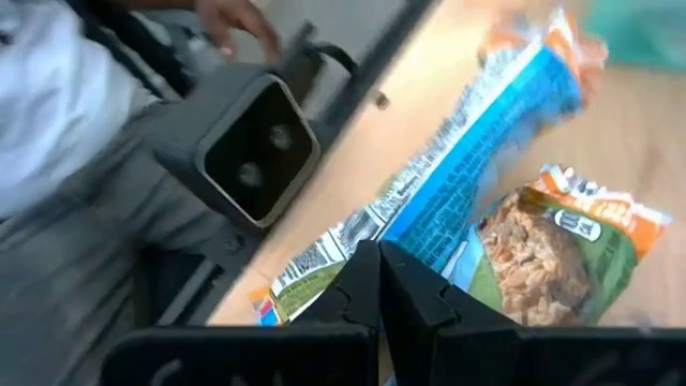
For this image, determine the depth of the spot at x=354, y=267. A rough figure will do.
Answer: 8 cm or so.
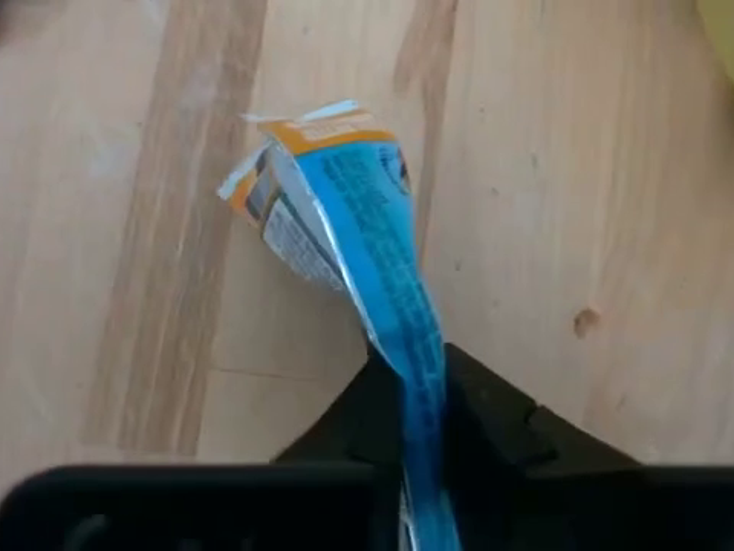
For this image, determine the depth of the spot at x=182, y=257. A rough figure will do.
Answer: 12 cm or so.
